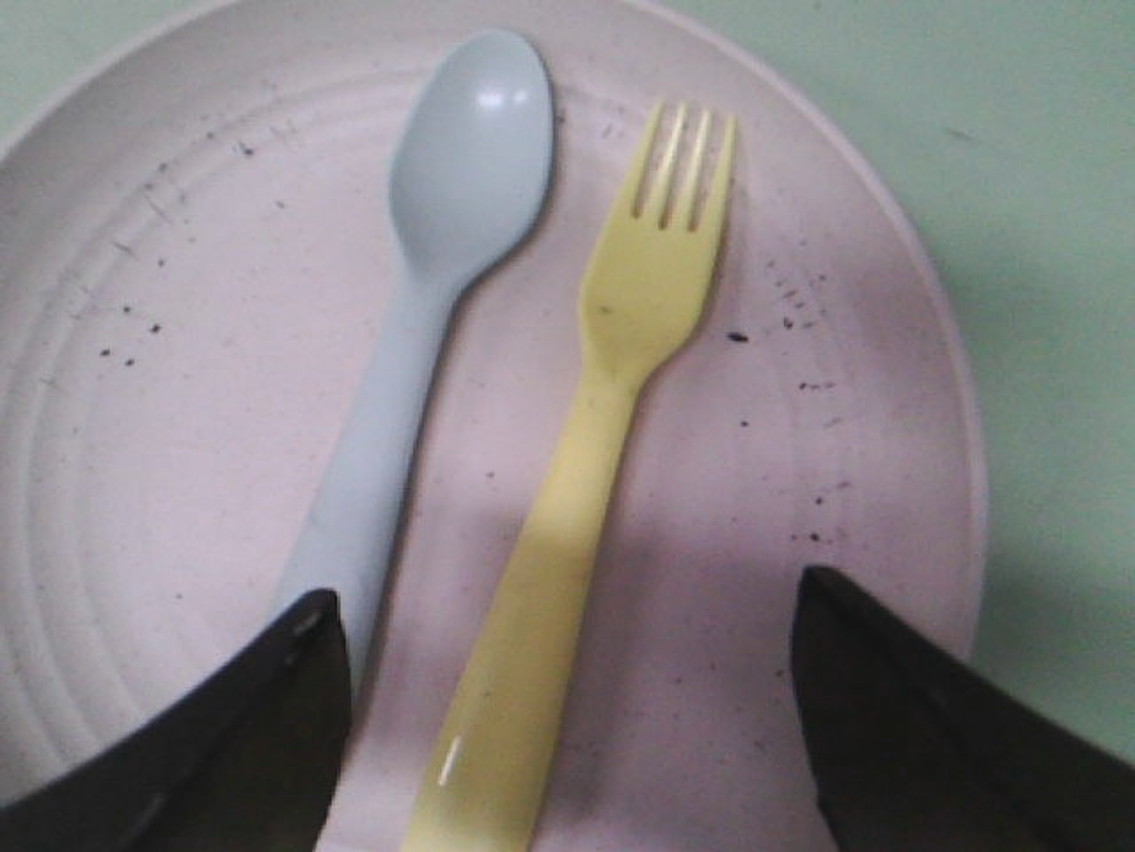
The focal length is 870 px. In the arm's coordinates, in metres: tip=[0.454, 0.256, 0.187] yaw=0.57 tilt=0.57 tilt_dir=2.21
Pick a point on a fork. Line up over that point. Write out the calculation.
Fork: pixel (603, 446)
Where the gripper would land: (596, 628)
Gap right in the image ≈ 0.003 m
Gap up in the image ≈ 0.035 m
Image right, in the arm's axes = (cos(yaw), sin(yaw)) = (cos(0.57), sin(0.57)) = (0.842, 0.540)
Image up, in the arm's axes = (-sin(yaw), cos(yaw)) = (-0.540, 0.842)
Move = gap right × image right + gap up × image up = 0.003 × (0.842, 0.540) + 0.035 × (-0.540, 0.842) = (-0.016, 0.031) m
New position = tip + move = (0.454, 0.256) + (-0.016, 0.031) = (0.438, 0.287) m
Distance to move = √((-0.016)² + 0.031²) = 0.035 m
Lined up already (within 0.02 m)? 0.035 ≥ 0.02, so no
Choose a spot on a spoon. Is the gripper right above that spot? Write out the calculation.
Spoon: pixel (417, 302)
Where the gripper would land: (596, 628)
Gap right in the image ≈ -0.036 m
Gap up in the image ≈ 0.067 m
Image right, in the arm's axes = (cos(yaw), sin(yaw)) = (cos(0.57), sin(0.57)) = (0.842, 0.540)
Image up, in the arm's axes = (-sin(yaw), cos(yaw)) = (-0.540, 0.842)
Move = gap right × image right + gap up × image up = -0.036 × (0.842, 0.540) + 0.067 × (-0.540, 0.842) = (-0.066, 0.037) m
New position = tip + move = (0.454, 0.256) + (-0.066, 0.037) = (0.388, 0.293) m
Distance to move = √((-0.066)² + 0.037²) = 0.076 m
Lined up (within 0.02 m)? 0.076 ≥ 0.02, so no
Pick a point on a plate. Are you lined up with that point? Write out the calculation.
Plate: pixel (180, 409)
Where the gripper would land: (596, 628)
Gap right in the image ≈ -0.085 m
Gap up in the image ≈ 0.046 m
Image right, in the arm's axes = (cos(yaw), sin(yaw)) = (cos(0.57), sin(0.57)) = (0.842, 0.540)
Image up, in the arm's axes = (-sin(yaw), cos(yaw)) = (-0.540, 0.842)
Move = gap right × image right + gap up × image up = -0.085 × (0.842, 0.540) + 0.046 × (-0.540, 0.842) = (-0.096, -0.007) m
New position = tip + move = (0.454, 0.256) + (-0.096, -0.007) = (0.358, 0.249) m
Distance to move = √((-0.096)² + (-0.007)²) = 0.096 m
Lined up (within 0.02 m)? 0.096 ≥ 0.02, so no
